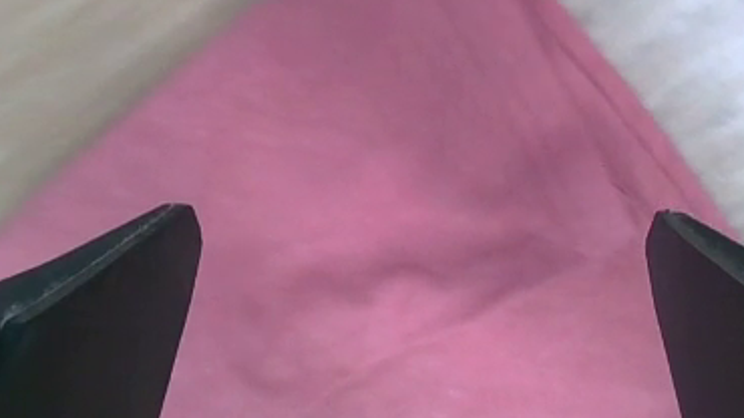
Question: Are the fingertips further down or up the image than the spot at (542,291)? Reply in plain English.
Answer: The fingertips are further up in the image.

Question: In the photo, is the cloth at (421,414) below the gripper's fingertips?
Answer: Yes.

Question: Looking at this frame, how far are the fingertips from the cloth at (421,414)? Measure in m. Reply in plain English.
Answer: From the fingertips, the distance to the cloth at (421,414) comes to 0.170 m.

